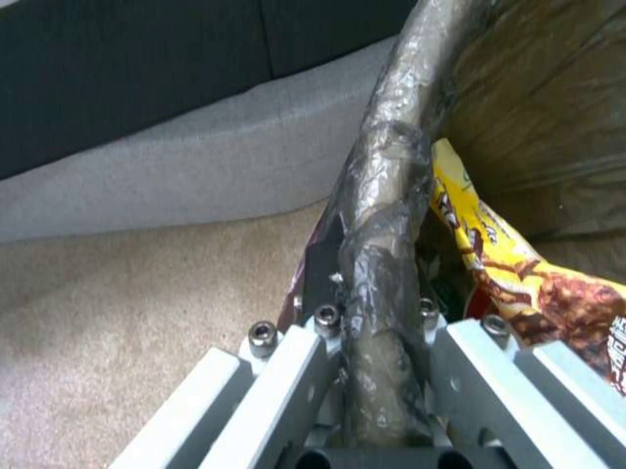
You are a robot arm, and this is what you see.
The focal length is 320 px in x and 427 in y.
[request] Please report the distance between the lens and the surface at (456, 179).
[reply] Approximately 20.1 cm.
